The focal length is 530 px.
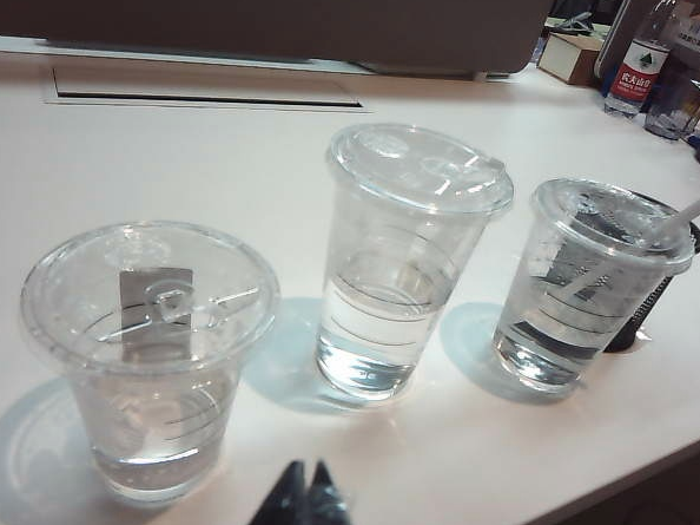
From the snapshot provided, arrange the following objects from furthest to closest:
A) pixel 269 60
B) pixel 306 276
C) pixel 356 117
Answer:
1. pixel 269 60
2. pixel 356 117
3. pixel 306 276

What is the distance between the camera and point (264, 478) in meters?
0.275

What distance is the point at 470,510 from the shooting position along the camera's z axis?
0.283 metres

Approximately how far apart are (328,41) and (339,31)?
2.3 centimetres

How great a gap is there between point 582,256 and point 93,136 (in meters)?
0.464

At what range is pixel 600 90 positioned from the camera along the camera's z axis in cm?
113.8

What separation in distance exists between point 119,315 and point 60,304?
2.6 cm

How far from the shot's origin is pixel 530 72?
3.762ft

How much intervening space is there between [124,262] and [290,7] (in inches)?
24.93

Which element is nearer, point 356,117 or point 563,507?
point 563,507

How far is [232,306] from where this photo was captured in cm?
22.5

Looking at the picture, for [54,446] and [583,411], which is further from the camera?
[583,411]

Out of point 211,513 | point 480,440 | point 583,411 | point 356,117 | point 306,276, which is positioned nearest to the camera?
point 211,513

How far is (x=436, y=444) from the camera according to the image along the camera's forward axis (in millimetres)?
314

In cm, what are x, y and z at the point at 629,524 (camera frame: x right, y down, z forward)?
(59.4, 55.6, 112.3)

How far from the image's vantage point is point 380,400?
1.087 feet

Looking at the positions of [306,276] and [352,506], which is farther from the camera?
[306,276]

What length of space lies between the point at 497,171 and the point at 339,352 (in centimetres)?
13.5

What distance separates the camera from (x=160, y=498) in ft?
0.833

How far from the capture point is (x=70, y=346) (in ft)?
0.621

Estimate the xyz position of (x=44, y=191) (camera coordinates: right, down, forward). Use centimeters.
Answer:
(-24.8, -5.7, 44.1)

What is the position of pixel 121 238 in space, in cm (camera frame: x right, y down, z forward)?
(-9.8, -1.0, 23.4)

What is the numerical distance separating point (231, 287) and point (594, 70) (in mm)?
1123
